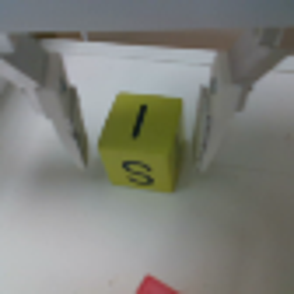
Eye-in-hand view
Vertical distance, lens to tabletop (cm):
17.0
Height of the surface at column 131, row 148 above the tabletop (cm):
3.6
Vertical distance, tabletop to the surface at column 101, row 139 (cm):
3.6
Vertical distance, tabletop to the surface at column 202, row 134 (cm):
2.9
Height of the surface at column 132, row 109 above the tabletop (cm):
3.6
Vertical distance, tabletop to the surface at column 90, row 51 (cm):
0.0
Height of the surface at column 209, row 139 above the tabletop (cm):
3.2
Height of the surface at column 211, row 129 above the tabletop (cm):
3.6
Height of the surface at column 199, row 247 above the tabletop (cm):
0.0
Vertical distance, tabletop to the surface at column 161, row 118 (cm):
3.6
